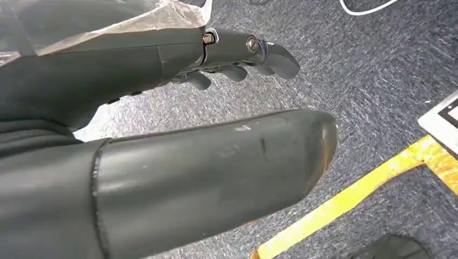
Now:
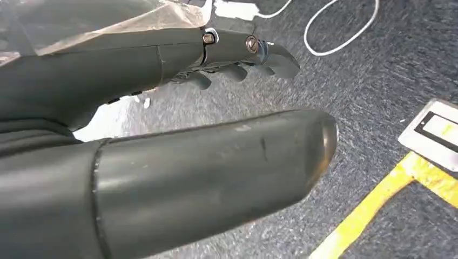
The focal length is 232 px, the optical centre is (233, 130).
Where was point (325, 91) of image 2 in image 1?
[351, 58]
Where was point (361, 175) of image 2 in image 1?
[369, 151]
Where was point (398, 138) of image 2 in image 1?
[418, 120]
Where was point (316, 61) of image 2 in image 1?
[347, 21]
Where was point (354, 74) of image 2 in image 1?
[387, 42]
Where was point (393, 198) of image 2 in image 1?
[397, 178]
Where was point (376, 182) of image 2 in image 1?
[383, 159]
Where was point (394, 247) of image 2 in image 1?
[385, 222]
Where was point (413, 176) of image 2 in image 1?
[423, 160]
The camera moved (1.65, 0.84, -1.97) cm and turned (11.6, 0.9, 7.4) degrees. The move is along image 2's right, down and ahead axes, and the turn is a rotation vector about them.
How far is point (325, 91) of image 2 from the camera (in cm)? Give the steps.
Same point in image 1: (351, 58)
Lens distortion: small
Without the rotation = (351, 58) rotated by (-11.6, -0.9, -7.4) degrees = (334, 94)
Shift in x = 334 - 325 = 9 px, too small to triangulate
Estimated depth: about 65.4 cm
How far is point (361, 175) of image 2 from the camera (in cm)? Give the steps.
Same point in image 1: (369, 151)
Lens distortion: small
Without the rotation = (369, 151) rotated by (-11.6, -0.9, -7.4) degrees = (373, 181)
Shift in x = 373 - 361 = 12 px
Pixels from centre = 373 - 233 = 140 px
Depth = (focal length * move right - pixels from centre * move ahead) / shift = (232 * 1.65 - 140 * (-1.97)) / 12 = (382.8 - (-275.8)) / 12 = 658.6 / 12 = 54.9 cm
